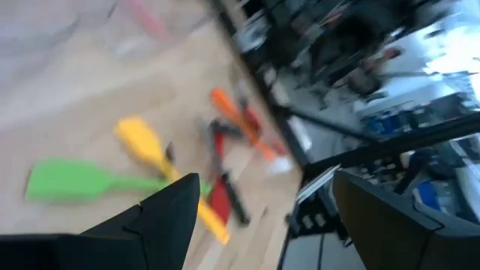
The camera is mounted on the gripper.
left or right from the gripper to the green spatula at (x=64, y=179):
left
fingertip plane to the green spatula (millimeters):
105
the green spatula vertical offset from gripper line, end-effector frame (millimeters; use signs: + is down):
+61
